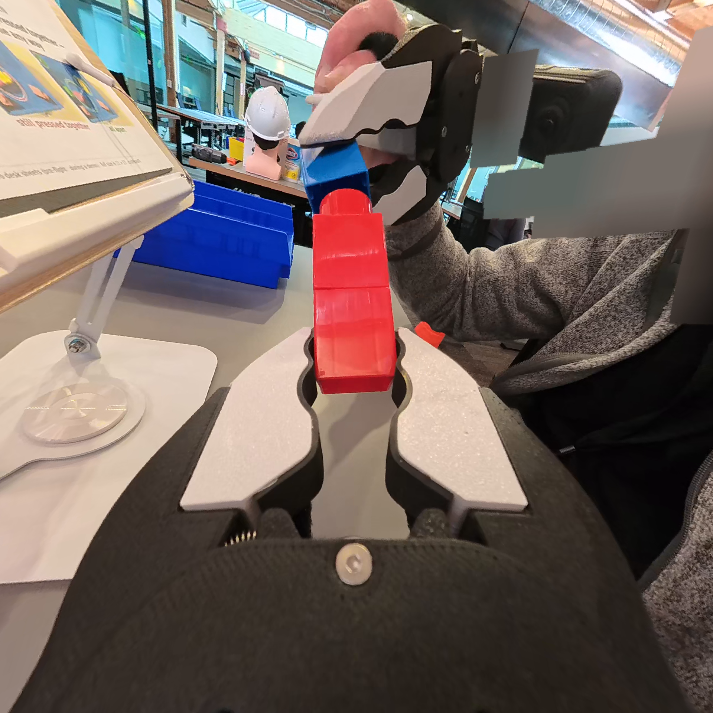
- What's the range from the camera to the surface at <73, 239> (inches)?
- It's 4.6 inches away.
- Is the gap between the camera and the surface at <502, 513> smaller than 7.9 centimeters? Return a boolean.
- true
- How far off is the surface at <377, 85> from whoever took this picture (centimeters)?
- 14.9 centimeters.
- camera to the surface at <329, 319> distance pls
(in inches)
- The surface at <329, 319> sits about 4.6 inches away.
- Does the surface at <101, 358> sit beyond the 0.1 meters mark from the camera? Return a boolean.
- true
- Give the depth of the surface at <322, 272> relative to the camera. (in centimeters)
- The camera is 12.3 centimeters from the surface at <322, 272>.
